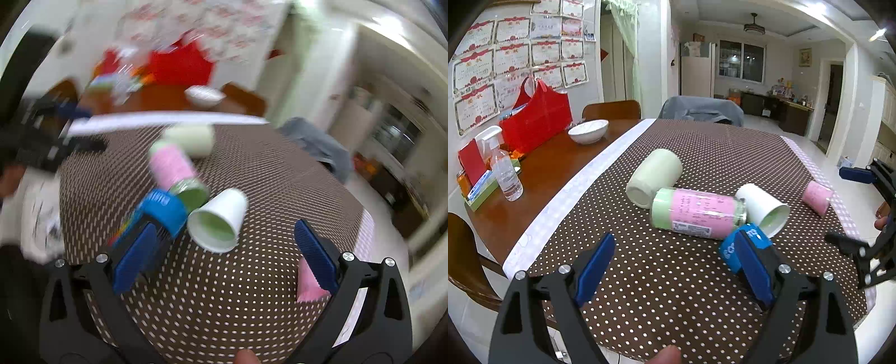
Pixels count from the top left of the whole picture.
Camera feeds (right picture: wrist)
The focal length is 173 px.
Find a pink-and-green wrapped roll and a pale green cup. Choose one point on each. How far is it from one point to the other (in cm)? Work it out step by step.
Pink-and-green wrapped roll: pixel (697, 214), depth ≈ 22.9 cm
Pale green cup: pixel (655, 176), depth ≈ 29.4 cm
Offset in the image plane ≈ 8.3 cm
Depth offset = 29.4 - 22.9 = 6.5 cm
Total distance = √(offset in the image plane² + depth offset²) = √(8.3² + 6.5²) = 10.5 cm
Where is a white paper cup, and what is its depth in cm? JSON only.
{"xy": [763, 208], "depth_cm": 23.1}
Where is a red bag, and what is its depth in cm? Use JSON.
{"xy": [535, 118], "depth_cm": 57.0}
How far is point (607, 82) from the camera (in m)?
1.98
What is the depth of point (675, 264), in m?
0.23
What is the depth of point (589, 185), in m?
0.37
